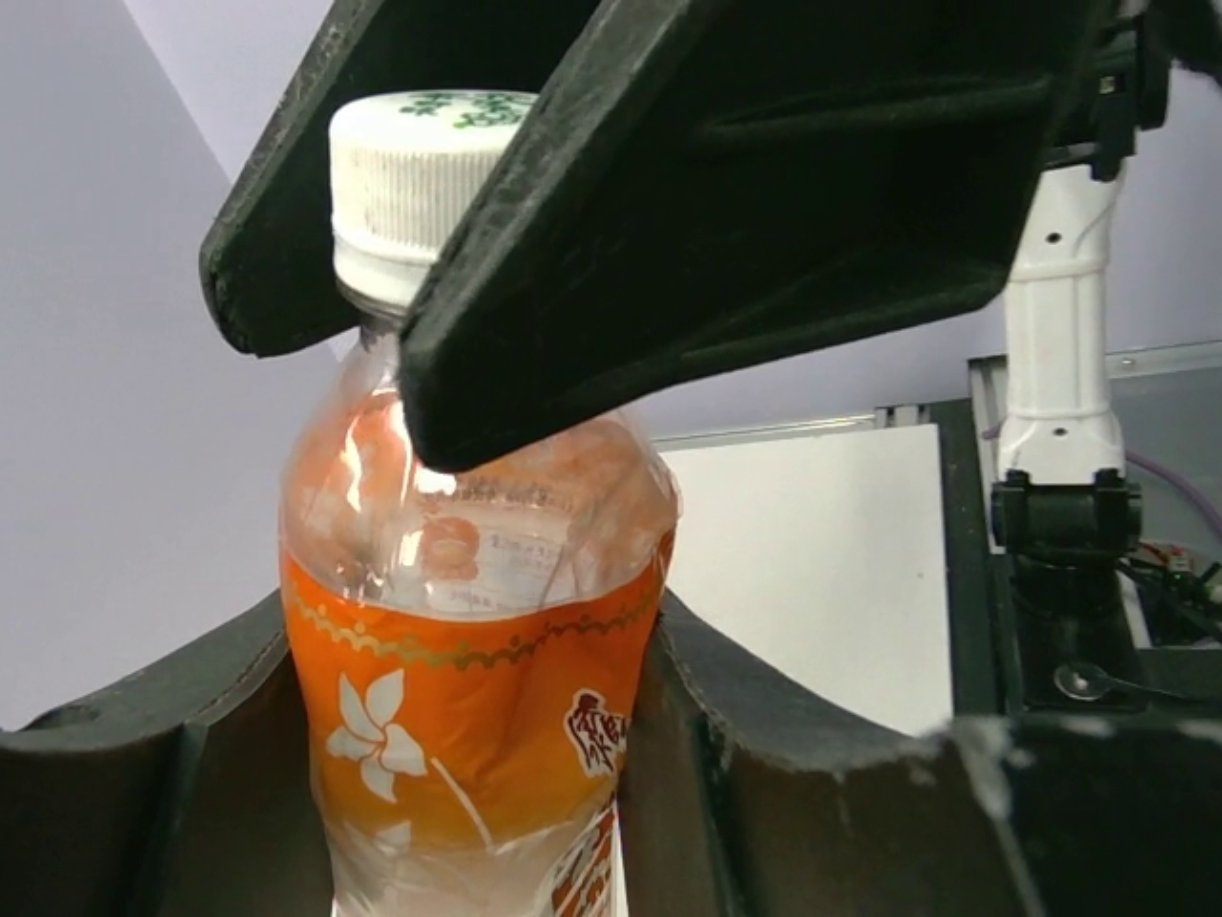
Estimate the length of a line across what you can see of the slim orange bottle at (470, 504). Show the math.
Physical size ≈ 4.7 cm
Opposite edges: (281, 504), (676, 504)
Size in the image = 676 - 281 = 395 px
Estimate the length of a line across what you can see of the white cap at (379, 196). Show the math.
Physical size ≈ 2.1 cm
Opposite edges: (335, 267), (445, 91)
Size in the image = sqrt((445 - 335)^2 + (267 - 91)^2) = 208 px
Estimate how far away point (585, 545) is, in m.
0.091
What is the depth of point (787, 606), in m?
0.707
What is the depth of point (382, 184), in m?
0.078
